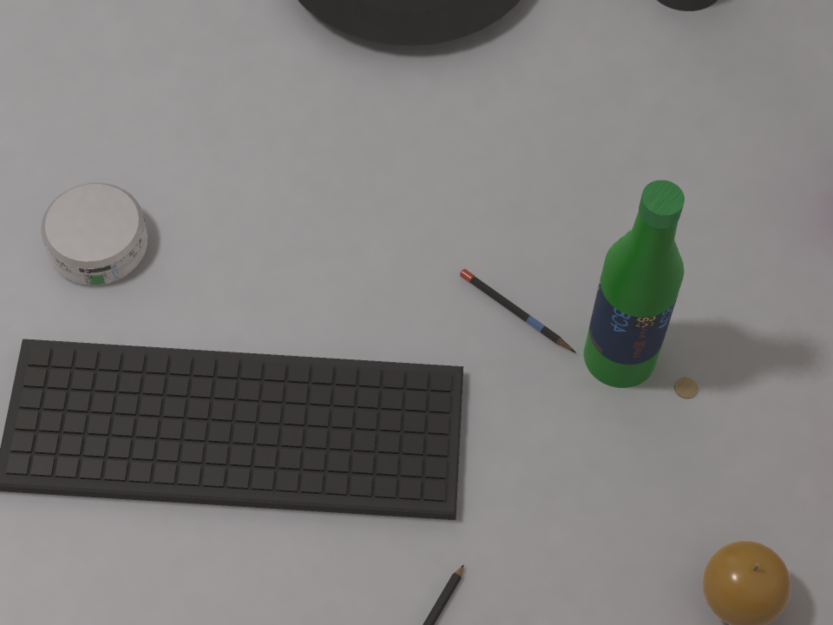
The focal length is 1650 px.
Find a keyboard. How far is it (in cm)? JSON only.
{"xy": [233, 429], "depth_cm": 129.5}
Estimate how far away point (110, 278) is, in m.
1.365
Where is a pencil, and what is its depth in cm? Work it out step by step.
Pixel: (514, 309)
Endpoints: (461, 271), (575, 353)
Size in the image = √((575 - 461)² + (353 - 271)²) = 140 px
Actual size ≈ 11.9 cm
Depth = focal length × actual size / size in the image = 1650 × 11.9 / 140 = 140.2 cm
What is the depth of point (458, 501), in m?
1.284
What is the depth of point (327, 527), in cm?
127.0
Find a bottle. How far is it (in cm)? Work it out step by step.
Pixel: (637, 292)
Endpoints: (602, 272), (677, 295)
Size in the image = √((677 - 602)² + (295 - 272)²) = 78 px
Actual size ≈ 5.8 cm
Depth = focal length × actual size / size in the image = 1650 × 5.8 / 78 = 122.7 cm
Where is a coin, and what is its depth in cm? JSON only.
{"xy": [685, 388], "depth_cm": 133.6}
